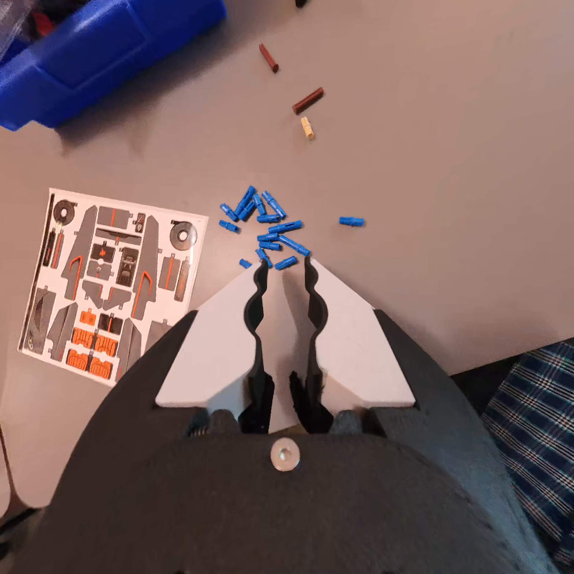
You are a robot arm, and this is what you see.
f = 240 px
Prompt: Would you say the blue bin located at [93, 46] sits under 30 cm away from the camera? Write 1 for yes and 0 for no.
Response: 1

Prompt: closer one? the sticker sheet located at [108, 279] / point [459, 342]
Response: The closer one is point [459, 342].

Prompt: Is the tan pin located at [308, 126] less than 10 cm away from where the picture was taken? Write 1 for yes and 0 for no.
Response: 0

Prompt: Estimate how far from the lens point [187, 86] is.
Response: 19.7 cm from the camera.

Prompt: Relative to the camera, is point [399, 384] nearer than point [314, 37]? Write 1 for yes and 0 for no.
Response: 1

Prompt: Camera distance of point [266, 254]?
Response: Estimated at 17.5 cm.

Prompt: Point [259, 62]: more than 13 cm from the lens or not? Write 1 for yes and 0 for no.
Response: 1

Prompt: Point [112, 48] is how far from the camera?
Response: Approximately 17.1 cm.

